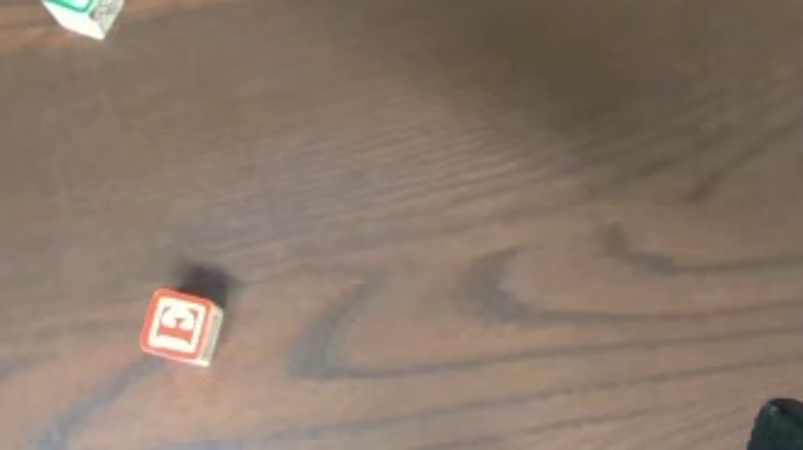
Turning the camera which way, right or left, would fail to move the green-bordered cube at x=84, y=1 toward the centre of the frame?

right

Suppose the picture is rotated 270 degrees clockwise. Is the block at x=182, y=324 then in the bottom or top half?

bottom

